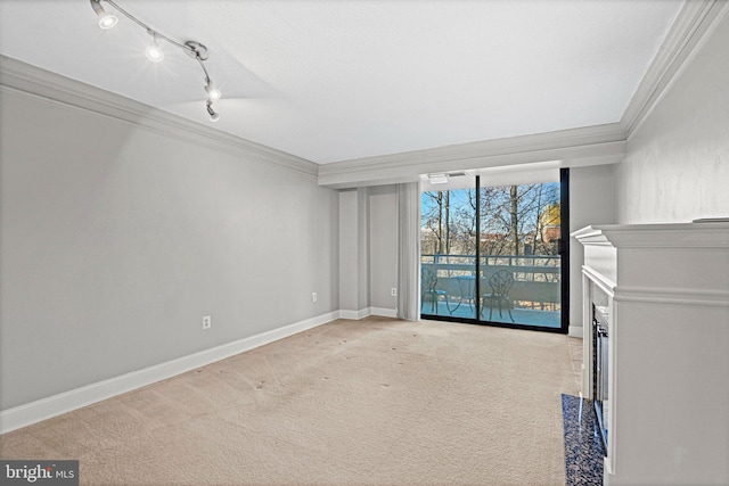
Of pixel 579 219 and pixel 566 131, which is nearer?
pixel 566 131

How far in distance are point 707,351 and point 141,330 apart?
138 inches

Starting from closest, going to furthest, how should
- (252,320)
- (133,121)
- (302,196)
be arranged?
(133,121) → (252,320) → (302,196)

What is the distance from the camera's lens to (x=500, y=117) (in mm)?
3328

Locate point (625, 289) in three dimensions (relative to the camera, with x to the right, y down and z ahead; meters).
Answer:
(0.86, 0.15, 1.21)

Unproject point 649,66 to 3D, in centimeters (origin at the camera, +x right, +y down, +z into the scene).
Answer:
(186, -115, 239)

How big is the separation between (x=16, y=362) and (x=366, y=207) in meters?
4.46

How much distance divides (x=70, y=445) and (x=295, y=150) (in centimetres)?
337

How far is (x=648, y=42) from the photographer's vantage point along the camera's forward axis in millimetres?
2115

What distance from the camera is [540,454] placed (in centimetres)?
207

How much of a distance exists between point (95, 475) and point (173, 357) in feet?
4.85

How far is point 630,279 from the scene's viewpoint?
1.21m

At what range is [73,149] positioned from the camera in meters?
2.61

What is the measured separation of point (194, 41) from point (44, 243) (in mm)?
1683

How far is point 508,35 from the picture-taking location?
204cm

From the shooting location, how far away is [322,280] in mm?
5414

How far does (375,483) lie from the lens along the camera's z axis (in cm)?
183

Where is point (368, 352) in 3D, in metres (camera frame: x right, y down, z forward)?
(0.04, 1.19, 3.99)

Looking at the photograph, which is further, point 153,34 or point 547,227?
point 547,227

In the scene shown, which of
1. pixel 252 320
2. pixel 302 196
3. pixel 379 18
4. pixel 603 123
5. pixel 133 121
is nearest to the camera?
pixel 379 18

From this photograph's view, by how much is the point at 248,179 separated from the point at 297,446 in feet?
9.43

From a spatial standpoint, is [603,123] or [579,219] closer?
[603,123]

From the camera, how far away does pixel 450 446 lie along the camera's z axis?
2.15 metres
